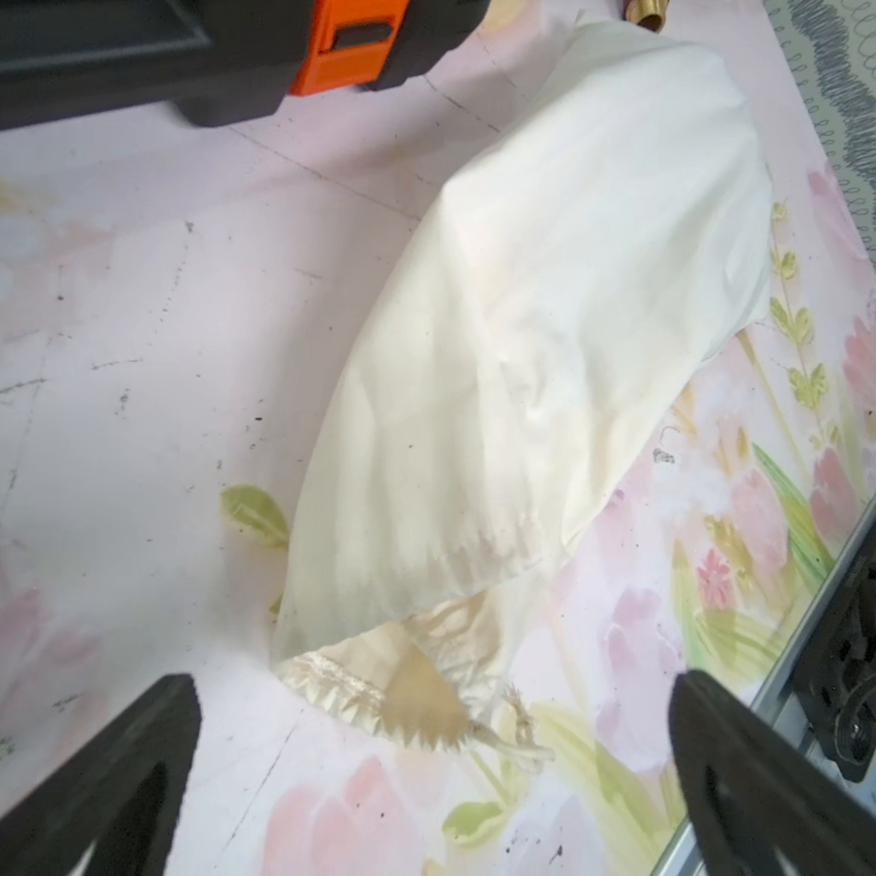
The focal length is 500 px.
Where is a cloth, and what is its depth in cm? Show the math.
Location: (585, 270)
Opposite edges: (350, 722), (705, 49)
Size in pixels = √((705 - 350)² + (722 - 49)²) = 761 px
True size ≈ 30.4 cm
Distance = focal length · true size / size in pixels = 500 · 30.4 / 761 = 20.0 cm
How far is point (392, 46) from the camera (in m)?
0.19
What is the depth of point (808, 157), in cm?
43.2
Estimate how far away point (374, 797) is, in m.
0.18
